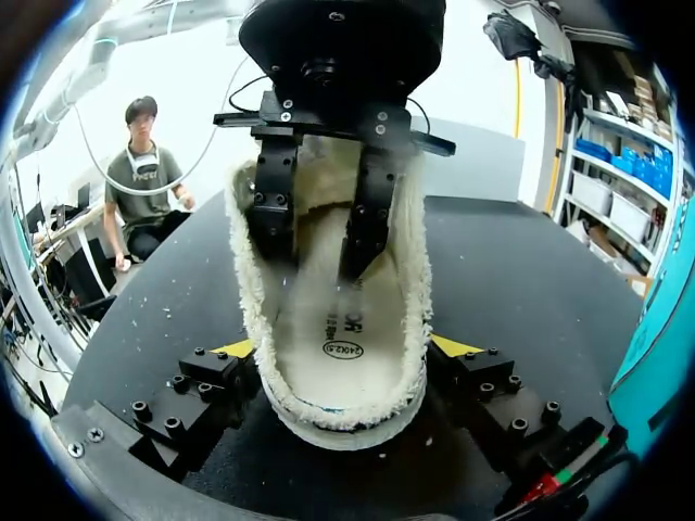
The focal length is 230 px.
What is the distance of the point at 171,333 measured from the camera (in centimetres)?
12.2

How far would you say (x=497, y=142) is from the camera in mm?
322

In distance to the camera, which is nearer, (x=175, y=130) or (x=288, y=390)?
(x=288, y=390)

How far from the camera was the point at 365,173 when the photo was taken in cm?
11.1

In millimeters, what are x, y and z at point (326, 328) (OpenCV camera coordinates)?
(-11, 33, 105)

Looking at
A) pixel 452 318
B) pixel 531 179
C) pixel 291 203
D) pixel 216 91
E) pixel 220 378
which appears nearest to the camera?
pixel 220 378

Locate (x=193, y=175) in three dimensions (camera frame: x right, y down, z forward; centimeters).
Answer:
(-110.5, -58.6, 128.3)

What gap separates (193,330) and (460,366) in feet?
0.530

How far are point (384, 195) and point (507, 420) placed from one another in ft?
0.363

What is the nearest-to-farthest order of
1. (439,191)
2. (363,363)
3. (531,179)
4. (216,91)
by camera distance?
(363,363)
(439,191)
(216,91)
(531,179)

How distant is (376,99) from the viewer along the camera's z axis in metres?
0.093

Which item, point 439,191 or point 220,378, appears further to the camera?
point 439,191

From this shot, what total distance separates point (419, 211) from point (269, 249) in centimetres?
8.1

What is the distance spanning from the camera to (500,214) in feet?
1.050

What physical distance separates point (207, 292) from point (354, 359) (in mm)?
142

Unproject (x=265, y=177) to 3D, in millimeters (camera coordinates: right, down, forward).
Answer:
(-44, -42, 109)

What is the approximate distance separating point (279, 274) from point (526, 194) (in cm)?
230.9

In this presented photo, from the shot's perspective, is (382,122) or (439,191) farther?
(439,191)

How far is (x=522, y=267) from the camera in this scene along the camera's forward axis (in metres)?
0.190

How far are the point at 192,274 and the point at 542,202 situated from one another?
8.056 ft

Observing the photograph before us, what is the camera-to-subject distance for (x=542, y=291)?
0.156m

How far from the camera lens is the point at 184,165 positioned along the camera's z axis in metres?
1.236

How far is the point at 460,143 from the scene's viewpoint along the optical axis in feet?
1.073
